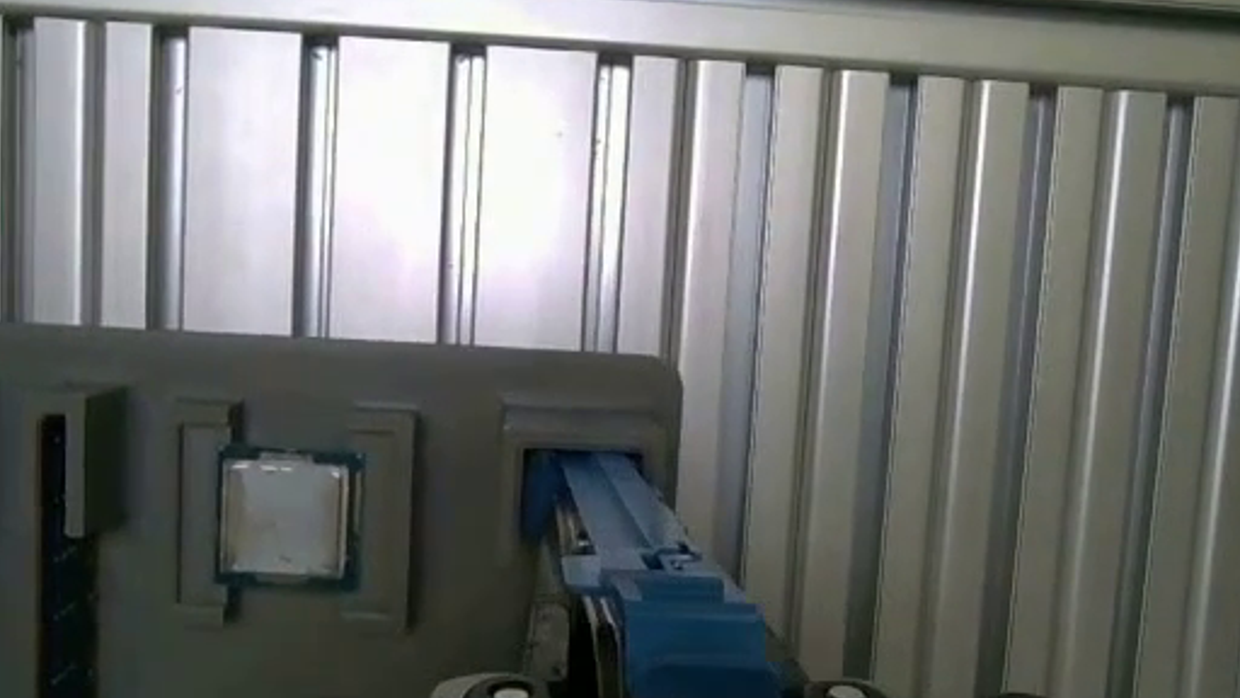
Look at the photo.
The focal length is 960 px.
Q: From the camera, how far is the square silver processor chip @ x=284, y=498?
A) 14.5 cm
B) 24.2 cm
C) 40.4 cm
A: B
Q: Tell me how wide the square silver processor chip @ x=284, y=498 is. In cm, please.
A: 3.2 cm
